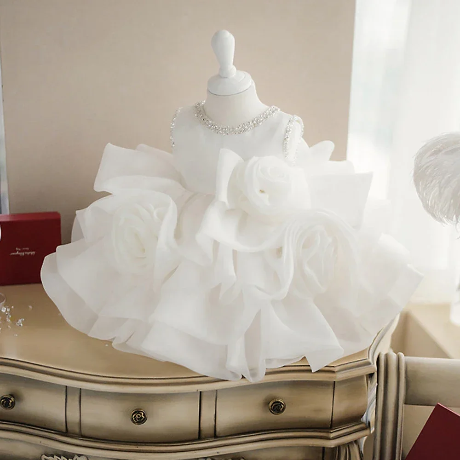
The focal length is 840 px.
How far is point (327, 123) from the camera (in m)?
2.006
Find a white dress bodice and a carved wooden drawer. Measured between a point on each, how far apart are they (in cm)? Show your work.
White dress bodice: at (238, 139), depth ≈ 159.3 cm
Carved wooden drawer: at (140, 416), depth ≈ 149.4 cm
Offset across the image ≈ 53.2 cm
Depth offset = 159.3 − 149.4 = 9.9 cm
Total distance = √(offset across the image² + depth offset²) = √(53.2² + 9.9²) = 54.1 cm
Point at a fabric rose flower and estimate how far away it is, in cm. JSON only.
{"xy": [145, 235], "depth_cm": 151.4}
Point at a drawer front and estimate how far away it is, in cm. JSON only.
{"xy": [280, 403], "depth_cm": 151.1}
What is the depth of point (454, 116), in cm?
194.4
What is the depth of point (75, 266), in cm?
157.0
